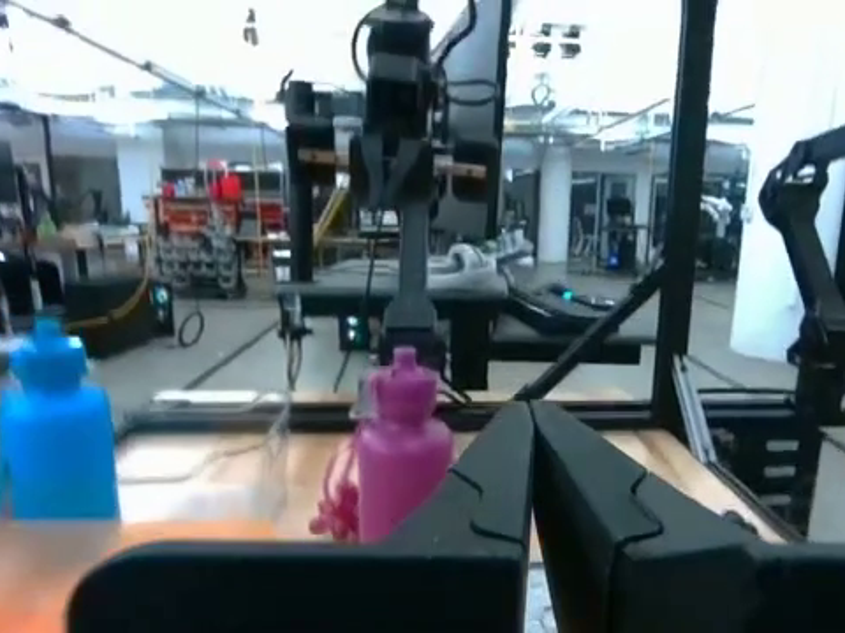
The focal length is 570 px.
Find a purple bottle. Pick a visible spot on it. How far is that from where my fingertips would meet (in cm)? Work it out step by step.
Where the fingertips would meet: at (531, 421), depth ≈ 11.0 cm
Purple bottle: at (405, 442), depth ≈ 41.8 cm
Ahead = object depth − fingertip depth = 41.8 − 11.0 = 30.8 cm
Right of the fingertips ≈ -6.3 cm
Down from the fingertips ≈ 6.9 cm
Straight-line distance = √(ahead² + right² + down²) = √(30.8² + (-6.3)² + 6.9²) = 32.2 cm
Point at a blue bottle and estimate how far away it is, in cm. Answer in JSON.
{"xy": [53, 414], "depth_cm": 44.9}
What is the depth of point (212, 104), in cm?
502.9
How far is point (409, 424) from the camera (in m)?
0.42
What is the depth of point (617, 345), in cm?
114.8
